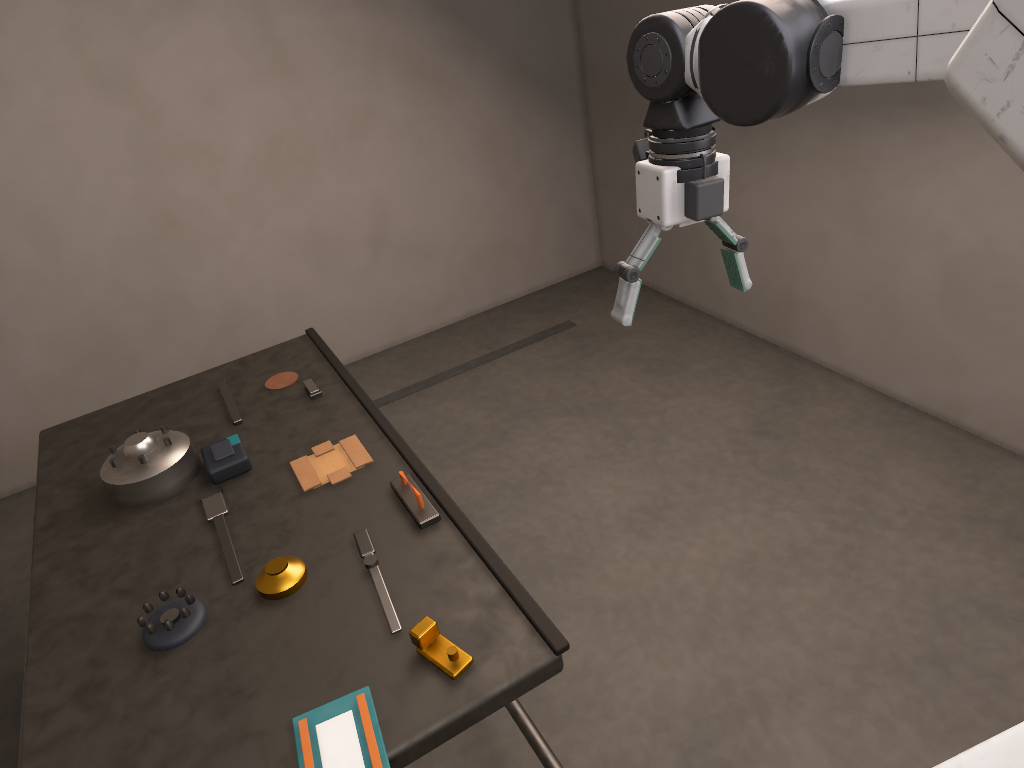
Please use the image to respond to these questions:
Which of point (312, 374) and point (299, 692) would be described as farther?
point (312, 374)

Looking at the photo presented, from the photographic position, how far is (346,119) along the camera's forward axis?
3.402 metres

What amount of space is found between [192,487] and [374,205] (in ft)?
7.148

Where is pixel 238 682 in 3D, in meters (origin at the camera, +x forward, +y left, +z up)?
(1.259, 0.476, -0.520)

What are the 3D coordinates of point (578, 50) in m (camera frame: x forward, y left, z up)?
(3.838, -0.353, 1.770)

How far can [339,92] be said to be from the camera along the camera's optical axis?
3339mm

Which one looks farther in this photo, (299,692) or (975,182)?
(975,182)

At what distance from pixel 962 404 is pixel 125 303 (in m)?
3.464

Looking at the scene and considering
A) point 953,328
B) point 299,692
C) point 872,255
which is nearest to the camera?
point 299,692

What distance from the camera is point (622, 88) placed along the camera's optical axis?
3651 millimetres

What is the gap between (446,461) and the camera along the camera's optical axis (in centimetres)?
302.1

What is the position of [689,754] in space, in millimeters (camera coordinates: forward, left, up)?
(1816, -446, -931)

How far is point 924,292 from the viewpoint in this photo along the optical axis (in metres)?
2.602

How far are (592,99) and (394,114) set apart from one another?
3.636 ft

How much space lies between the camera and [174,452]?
177.6 cm

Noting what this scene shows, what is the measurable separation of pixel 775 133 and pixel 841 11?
2613 millimetres

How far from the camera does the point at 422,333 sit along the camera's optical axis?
4.053 metres

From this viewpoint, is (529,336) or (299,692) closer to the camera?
(299,692)

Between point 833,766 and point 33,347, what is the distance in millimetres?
3355

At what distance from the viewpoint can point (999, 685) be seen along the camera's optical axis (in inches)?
72.43

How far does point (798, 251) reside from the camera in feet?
9.992

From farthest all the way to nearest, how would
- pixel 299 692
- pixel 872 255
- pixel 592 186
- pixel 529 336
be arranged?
pixel 592 186 > pixel 529 336 > pixel 872 255 > pixel 299 692

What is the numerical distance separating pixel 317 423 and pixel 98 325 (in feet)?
6.182
